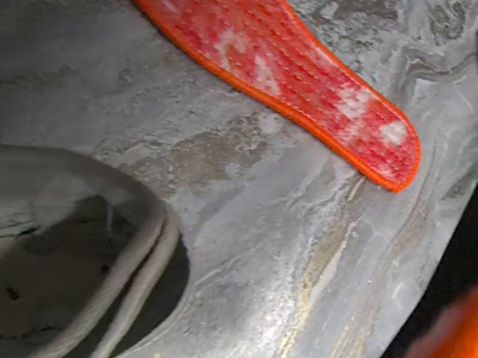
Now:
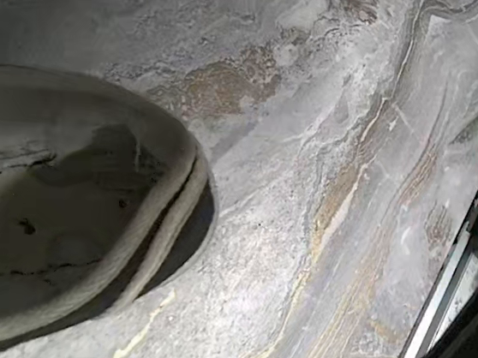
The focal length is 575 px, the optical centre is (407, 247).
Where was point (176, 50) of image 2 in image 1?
[163, 123]
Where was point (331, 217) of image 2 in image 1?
[320, 274]
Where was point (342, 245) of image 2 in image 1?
[331, 302]
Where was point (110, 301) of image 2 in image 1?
out of view
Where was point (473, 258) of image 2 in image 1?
hidden
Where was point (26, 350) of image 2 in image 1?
out of view
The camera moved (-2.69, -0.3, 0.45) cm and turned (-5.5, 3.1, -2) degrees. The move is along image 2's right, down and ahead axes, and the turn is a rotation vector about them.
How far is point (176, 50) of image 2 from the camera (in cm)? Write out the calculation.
Match in image 1: (163, 123)
Lens distortion: small, but non-square pixels can throw off triangulation
Depth ≈ 27.9 cm
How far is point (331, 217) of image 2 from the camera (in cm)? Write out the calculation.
Match in image 1: (320, 274)
Lens distortion: small
With the camera's turn undone = (320, 274) rotated by (5.5, -3.1, 2) degrees = (288, 215)
Disparity in x = 288 - 331 = -43 px
Pixels from centre = 288 - 407 = -119 px
Depth = (focal length * move right - pixels from centre * move ahead) / disparity = (575 * (-2.69) - (-119) * 0.45) / (-43) = (-1546.75 - (-53.55)) / (-43) = -1493.2 / (-43) = 34.7 cm
